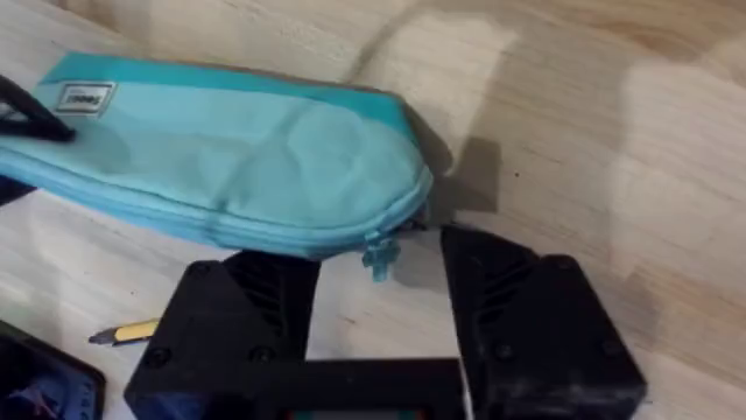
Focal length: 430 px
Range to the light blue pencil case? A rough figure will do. Roughly 0.18 metres
